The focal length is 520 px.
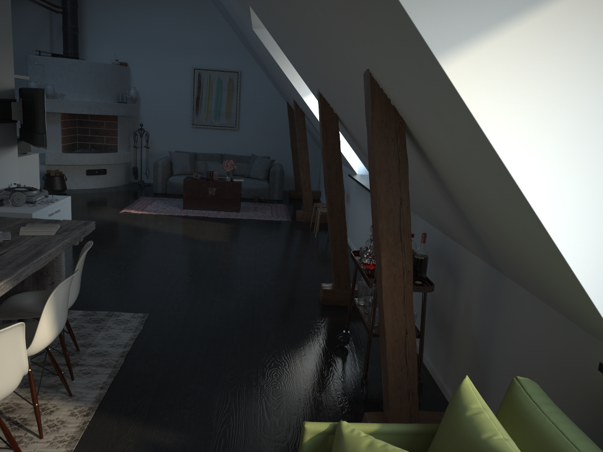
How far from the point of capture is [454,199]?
2.44 meters

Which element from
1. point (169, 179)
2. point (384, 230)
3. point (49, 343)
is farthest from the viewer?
point (169, 179)

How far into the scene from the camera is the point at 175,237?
21.9ft

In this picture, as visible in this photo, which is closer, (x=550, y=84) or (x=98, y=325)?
(x=550, y=84)

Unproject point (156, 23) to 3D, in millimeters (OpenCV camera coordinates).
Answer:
(-2864, -3991, 10303)

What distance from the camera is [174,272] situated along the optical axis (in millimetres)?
5290

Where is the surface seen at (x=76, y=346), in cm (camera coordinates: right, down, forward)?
(-149, 80, 346)

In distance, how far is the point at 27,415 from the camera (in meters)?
2.76

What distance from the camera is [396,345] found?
2.52 metres

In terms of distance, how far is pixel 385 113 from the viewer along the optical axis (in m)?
2.27

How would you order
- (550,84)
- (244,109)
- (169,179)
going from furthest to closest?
(244,109), (169,179), (550,84)

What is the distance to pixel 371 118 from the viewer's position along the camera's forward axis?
227 centimetres

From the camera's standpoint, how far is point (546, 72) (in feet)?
4.84

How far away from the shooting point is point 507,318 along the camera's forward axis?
2.53m

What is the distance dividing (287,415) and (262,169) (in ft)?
24.6

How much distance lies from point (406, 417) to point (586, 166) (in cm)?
159

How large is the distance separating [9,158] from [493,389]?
18.4ft

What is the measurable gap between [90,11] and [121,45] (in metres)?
0.82

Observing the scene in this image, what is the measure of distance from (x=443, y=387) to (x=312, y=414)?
2.94 feet

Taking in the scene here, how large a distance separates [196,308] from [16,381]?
7.37ft

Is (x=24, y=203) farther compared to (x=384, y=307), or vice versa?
(x=24, y=203)

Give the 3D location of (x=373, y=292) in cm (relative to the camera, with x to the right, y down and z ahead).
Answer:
(49, 46, 361)
